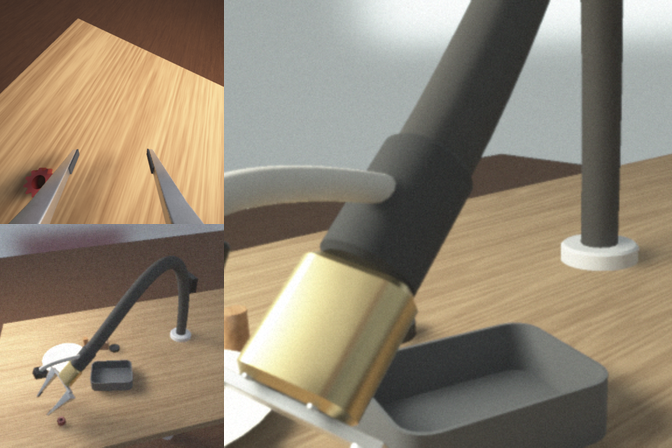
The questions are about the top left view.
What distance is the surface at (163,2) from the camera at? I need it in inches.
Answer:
75.0 in
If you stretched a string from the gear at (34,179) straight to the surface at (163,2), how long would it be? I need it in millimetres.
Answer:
2617 mm
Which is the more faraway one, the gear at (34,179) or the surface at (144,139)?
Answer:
The surface at (144,139)
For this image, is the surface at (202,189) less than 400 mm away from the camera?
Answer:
Yes
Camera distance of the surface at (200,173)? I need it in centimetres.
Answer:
17.6 cm
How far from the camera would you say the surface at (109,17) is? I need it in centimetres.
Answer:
156.4 cm
